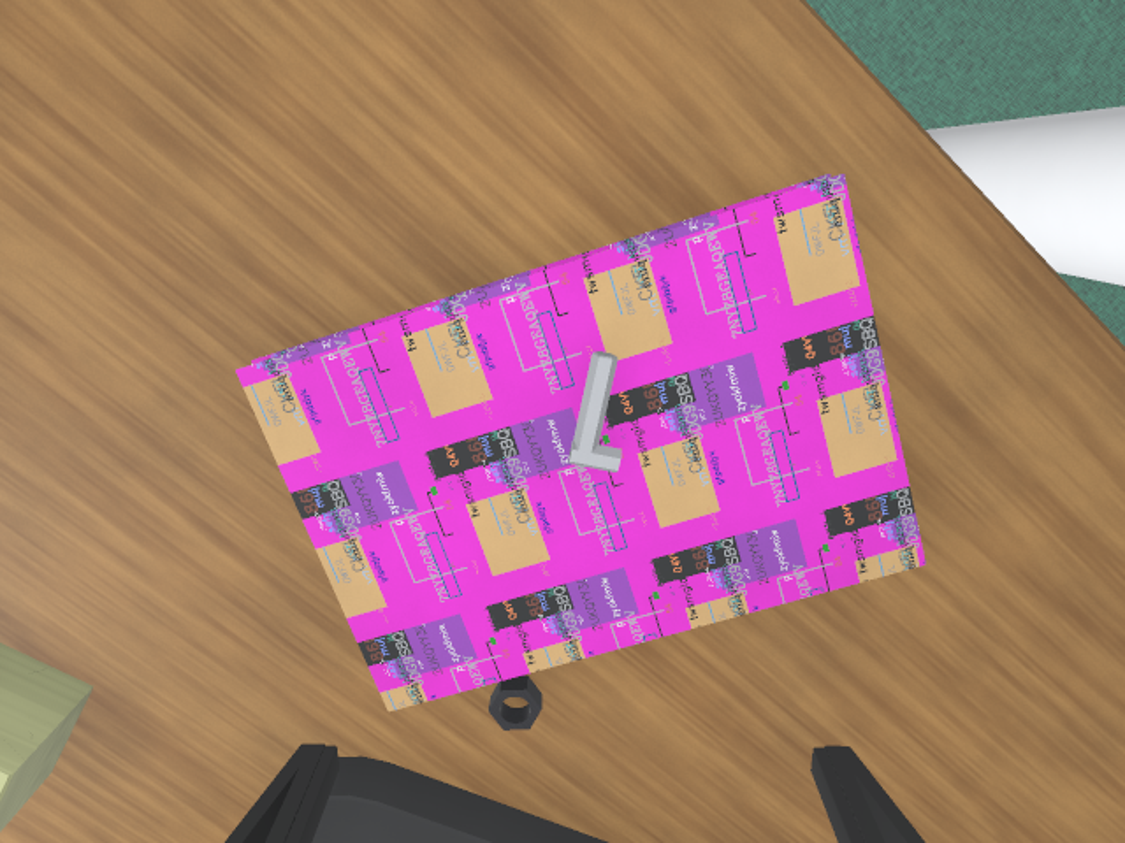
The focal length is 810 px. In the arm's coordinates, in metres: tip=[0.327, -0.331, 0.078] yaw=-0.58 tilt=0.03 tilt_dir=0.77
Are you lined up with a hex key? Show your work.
Hex key: at (595, 417)
Where the gripper would land: (570, 431)
Error right in the picture ≈ 0.009 m
Error up in the picture ≈ 0.008 m
Picture right, in the arm's axes = (cos(yaw), sin(yaw)) = (cos(-0.58), sin(-0.58)) = (0.836, -0.548)
Picture up, in the arm's axes = (-sin(yaw), cos(yaw)) = (0.548, 0.836)
Move = error right * picture right + error up * picture up = 0.009 * (0.836, -0.548) + 0.008 * (0.548, 0.836) = (0.012, 0.002) m
Target = tip + move = (0.327, -0.331) + (0.012, 0.002) = (0.339, -0.329) m
Distance to move = sqrt(0.012^2 + 0.002^2) = 0.012 m
Lined up (within 0.02 m)? 0.012 < 0.02, so yes
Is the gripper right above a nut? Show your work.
Nut: at (510, 713)
Where the gripper would land: (570, 431)
Error right in the picture ≈ -0.025 m
Error up in the picture ≈ -0.128 m
Picture right, in the arm's axes = (cos(yaw), sin(yaw)) = (cos(-0.58), sin(-0.58)) = (0.836, -0.548)
Picture up, in the arm's axes = (-sin(yaw), cos(yaw)) = (0.548, 0.836)
Move = error right * picture right + error up * picture up = -0.025 * (0.836, -0.548) + (-0.128) * (0.548, 0.836) = (-0.091, -0.093) m
Target = tip + move = (0.327, -0.331) + (-0.091, -0.093) = (0.236, -0.424) m
Distance to move = sqrt((-0.091)^2 + (-0.093)^2) = 0.130 m
Lined up (within 0.02 m)? 0.130 >= 0.02, so no
